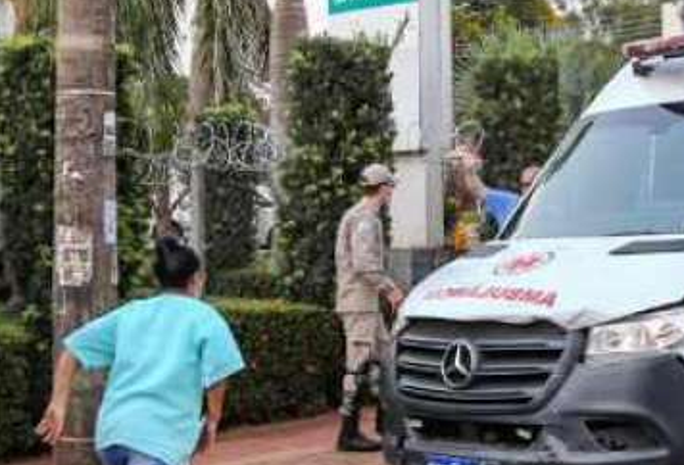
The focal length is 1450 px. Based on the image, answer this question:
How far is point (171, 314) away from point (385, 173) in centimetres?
379

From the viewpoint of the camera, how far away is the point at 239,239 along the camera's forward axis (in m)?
19.1

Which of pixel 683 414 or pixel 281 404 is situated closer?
pixel 683 414

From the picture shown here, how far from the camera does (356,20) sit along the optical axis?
470 inches

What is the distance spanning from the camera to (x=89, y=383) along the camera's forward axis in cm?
723

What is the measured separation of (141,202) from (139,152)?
0.35m

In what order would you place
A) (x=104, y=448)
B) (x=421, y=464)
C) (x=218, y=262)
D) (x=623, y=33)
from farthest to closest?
(x=623, y=33)
(x=218, y=262)
(x=421, y=464)
(x=104, y=448)

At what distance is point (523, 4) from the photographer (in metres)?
41.6

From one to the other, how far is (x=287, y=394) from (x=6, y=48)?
3181 mm

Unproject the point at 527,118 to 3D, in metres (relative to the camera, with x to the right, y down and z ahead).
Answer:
(1.69, -1.04, 13.14)

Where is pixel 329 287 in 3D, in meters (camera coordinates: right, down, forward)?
(-0.10, 0.43, 11.42)

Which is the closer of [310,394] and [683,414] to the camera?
[683,414]

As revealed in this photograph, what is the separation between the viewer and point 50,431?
563cm

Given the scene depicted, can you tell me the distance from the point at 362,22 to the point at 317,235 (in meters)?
1.83

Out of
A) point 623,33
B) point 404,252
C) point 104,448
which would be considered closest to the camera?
point 104,448

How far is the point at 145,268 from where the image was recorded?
10284 millimetres

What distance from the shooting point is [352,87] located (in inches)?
448

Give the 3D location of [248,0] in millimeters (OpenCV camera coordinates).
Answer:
(-1205, -3008, 18974)

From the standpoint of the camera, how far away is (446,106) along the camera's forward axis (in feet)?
37.9

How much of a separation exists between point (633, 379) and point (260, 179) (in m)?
13.5

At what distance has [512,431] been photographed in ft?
20.7

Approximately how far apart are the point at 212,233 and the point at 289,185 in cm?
731

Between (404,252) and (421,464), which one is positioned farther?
(404,252)
